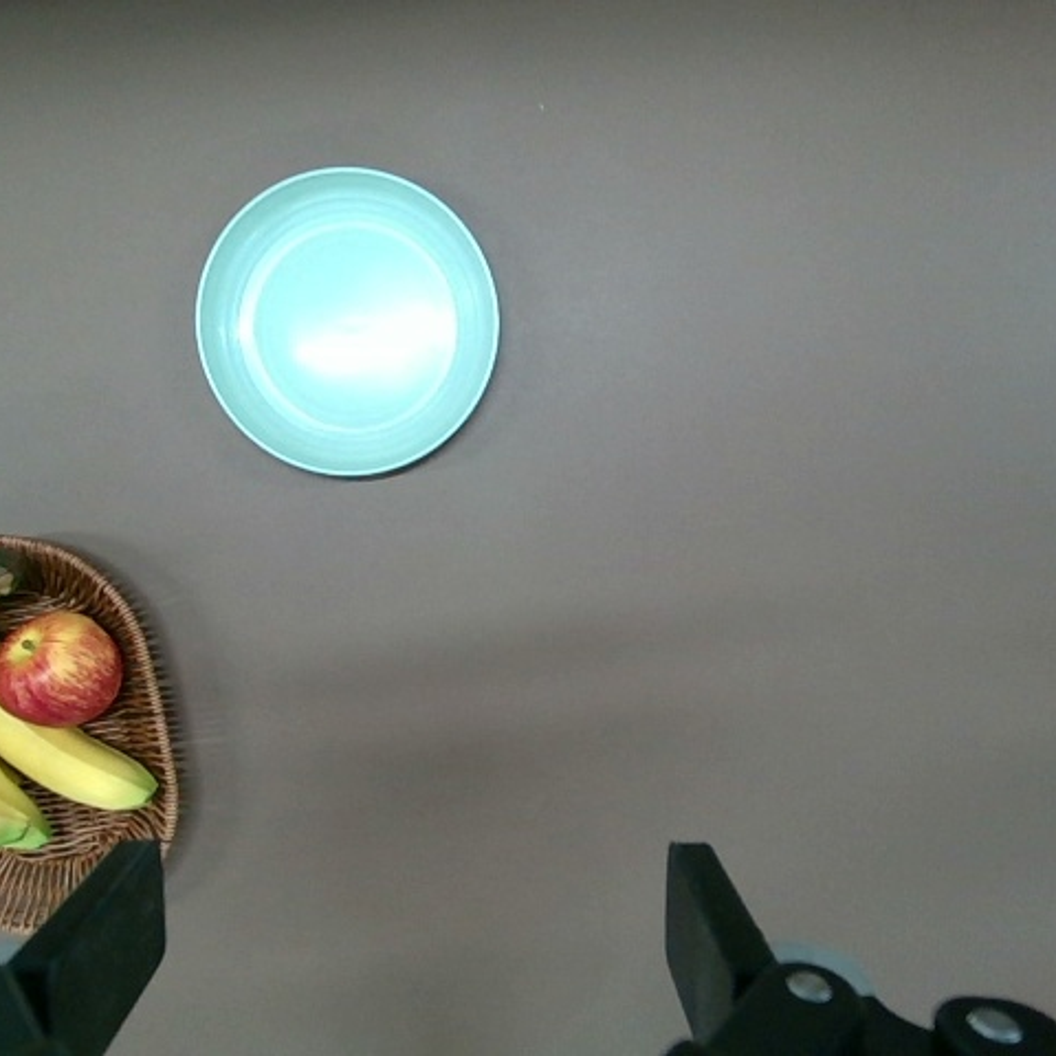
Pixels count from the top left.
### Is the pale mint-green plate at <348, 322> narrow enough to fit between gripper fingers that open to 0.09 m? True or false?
False

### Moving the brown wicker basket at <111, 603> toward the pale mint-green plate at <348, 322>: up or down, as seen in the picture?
Up

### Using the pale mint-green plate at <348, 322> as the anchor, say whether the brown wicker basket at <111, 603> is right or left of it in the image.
Left

